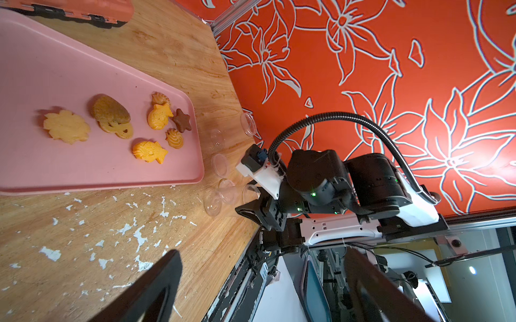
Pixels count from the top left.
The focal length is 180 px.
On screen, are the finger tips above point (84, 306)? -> yes
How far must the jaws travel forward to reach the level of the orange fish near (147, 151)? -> 22.9 cm
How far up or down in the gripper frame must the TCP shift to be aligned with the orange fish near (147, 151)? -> down 5.1 cm
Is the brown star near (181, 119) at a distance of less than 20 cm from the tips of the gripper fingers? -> no
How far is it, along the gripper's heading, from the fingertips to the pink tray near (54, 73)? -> 21.2 cm
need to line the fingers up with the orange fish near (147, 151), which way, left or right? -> left
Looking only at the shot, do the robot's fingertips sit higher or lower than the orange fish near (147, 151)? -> lower
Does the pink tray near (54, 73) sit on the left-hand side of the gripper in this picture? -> yes
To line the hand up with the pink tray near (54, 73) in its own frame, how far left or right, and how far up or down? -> left 28.9 cm and up 7.1 cm
